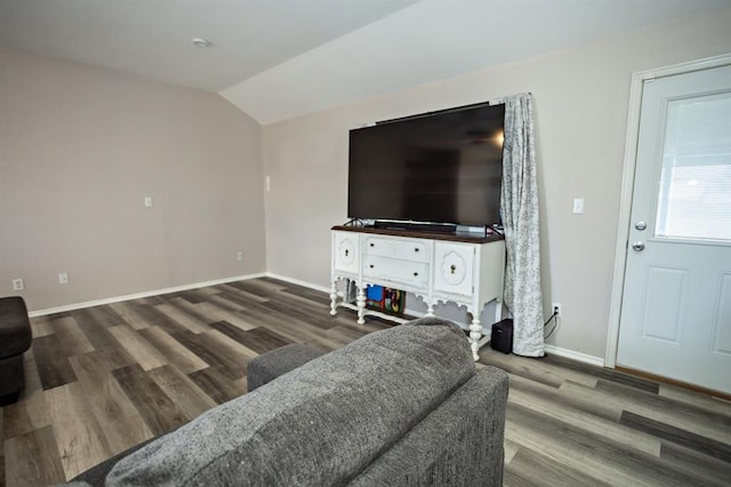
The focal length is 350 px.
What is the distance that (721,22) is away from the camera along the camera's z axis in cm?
201

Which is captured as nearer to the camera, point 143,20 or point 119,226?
point 143,20

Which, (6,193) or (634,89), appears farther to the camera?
(6,193)

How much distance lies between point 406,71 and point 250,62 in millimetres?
1657

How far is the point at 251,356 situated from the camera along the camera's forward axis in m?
2.67

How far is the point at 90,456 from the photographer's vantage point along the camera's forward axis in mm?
1636

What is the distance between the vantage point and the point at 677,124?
220cm

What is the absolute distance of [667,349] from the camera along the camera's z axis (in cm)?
232

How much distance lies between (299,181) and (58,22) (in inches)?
105

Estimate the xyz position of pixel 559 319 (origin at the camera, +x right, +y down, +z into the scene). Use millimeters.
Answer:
(1514, 594, 2701)

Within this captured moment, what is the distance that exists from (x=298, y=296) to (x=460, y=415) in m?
3.75

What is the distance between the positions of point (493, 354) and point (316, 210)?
2.74 metres

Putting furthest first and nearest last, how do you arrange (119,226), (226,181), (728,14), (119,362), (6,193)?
1. (226,181)
2. (119,226)
3. (6,193)
4. (119,362)
5. (728,14)

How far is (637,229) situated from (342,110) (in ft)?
10.2

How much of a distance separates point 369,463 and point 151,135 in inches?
186

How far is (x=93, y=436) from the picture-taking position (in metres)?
1.78

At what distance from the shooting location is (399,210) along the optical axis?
336cm

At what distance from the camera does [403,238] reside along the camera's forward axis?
2.98 meters

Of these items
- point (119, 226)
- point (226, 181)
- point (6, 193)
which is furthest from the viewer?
point (226, 181)

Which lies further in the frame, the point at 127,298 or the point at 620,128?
the point at 127,298

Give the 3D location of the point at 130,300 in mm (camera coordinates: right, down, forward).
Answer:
(-2777, 669, 4086)

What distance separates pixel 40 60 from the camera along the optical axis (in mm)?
3402

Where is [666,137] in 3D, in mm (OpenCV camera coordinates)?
(1947, -684, 2234)
